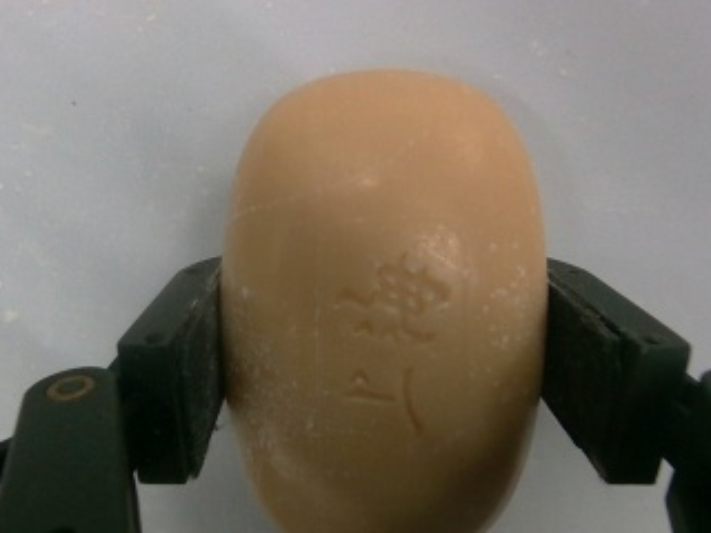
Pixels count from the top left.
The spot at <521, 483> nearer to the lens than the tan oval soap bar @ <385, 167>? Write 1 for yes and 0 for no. 0
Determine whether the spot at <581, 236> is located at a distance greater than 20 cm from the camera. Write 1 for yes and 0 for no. 0
